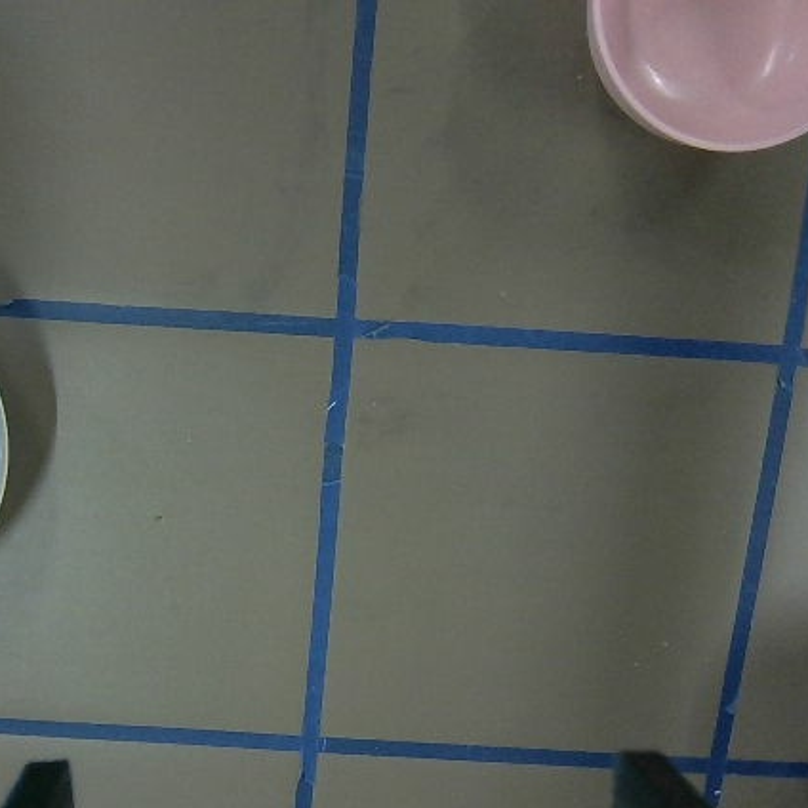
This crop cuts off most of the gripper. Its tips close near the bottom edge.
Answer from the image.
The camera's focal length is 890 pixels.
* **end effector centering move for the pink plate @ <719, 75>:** right 8.2 inches, up 8.5 inches
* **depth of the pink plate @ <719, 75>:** 17.2 inches
